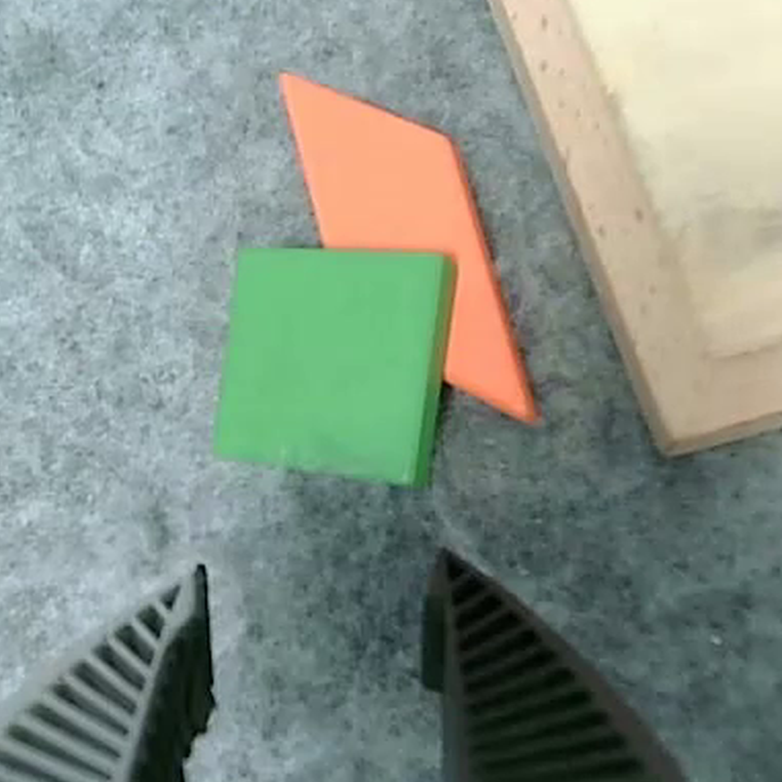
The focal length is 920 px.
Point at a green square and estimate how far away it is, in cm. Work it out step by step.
Position in the image: (333, 364)
Opposite edges: (319, 471), (348, 251)
Size in the image = √((348 − 319)² + (471 − 251)²) = 222 px
Actual size ≈ 3.5 cm
Depth = focal length × actual size ÷ size in the image = 920 × 3.5 ÷ 222 = 14.5 cm
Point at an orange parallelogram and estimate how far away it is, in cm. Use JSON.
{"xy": [388, 179], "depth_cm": 15.3}
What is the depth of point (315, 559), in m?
0.147
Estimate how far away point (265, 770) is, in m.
0.142
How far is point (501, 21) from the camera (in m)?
0.158
